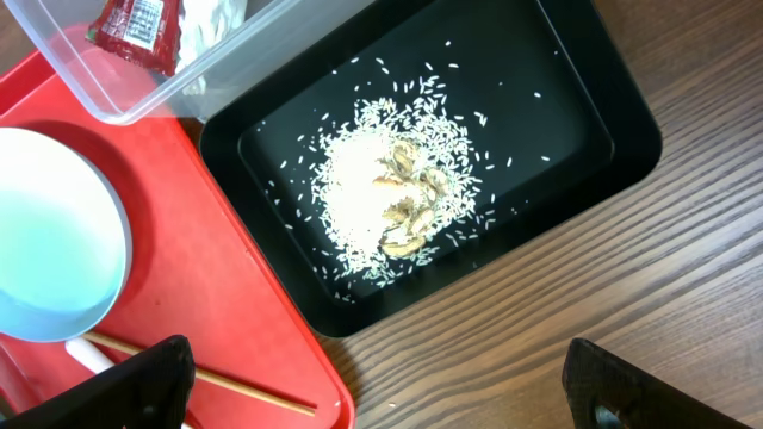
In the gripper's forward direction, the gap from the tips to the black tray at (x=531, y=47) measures 22.4 cm.
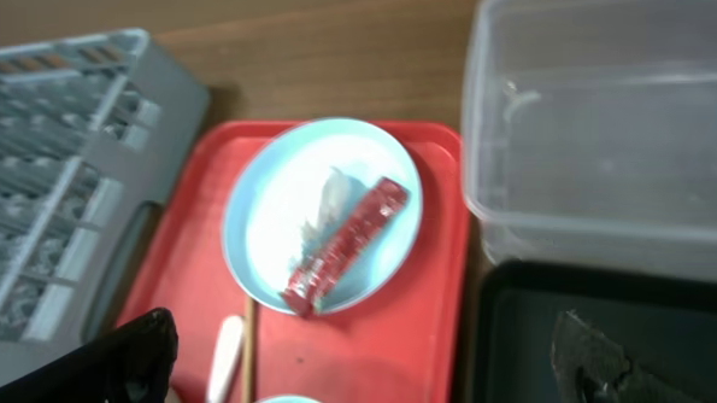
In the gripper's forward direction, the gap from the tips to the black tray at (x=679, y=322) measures 11.8 cm.
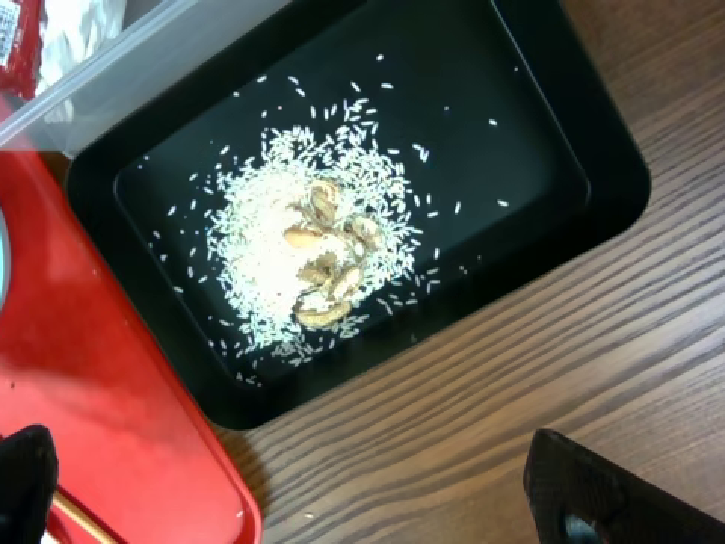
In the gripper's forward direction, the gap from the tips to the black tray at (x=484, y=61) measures 22.5 cm.
